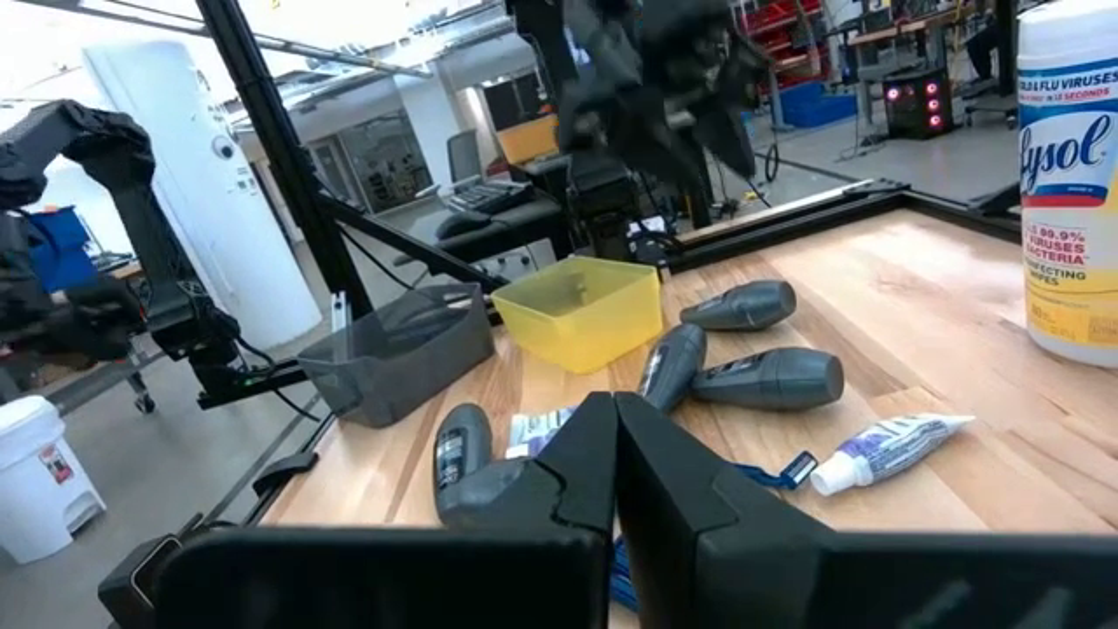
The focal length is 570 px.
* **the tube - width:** 0.028 m
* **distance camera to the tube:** 0.315 m
